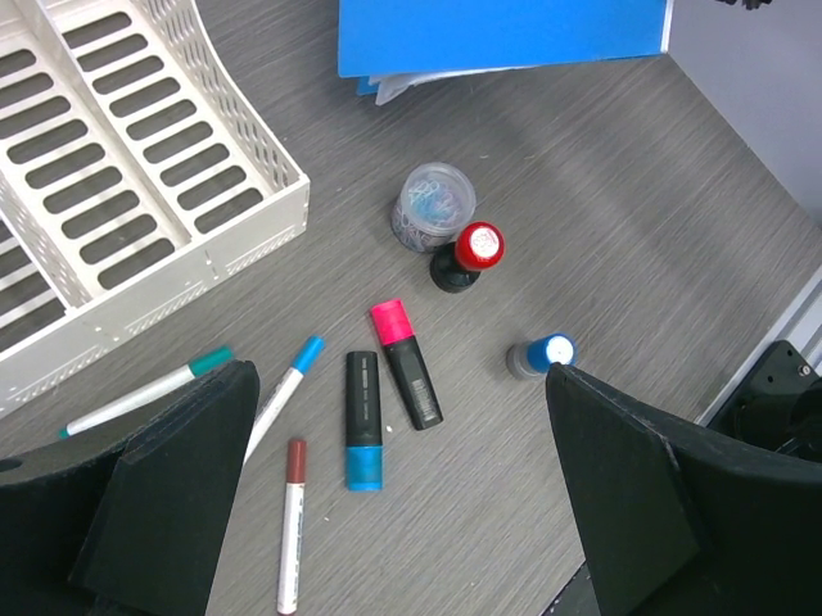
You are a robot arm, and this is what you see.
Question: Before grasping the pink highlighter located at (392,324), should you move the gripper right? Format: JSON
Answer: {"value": false}

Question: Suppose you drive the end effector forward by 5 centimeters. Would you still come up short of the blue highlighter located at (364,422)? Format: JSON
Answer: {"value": true}

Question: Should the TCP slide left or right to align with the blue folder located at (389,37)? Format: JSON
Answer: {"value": "left"}

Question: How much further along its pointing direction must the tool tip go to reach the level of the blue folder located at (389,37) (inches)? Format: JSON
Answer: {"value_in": 12.1}

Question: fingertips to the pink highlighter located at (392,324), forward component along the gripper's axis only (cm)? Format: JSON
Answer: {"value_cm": 16.7}

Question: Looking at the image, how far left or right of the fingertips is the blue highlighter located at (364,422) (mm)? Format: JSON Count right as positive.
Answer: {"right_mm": -32}

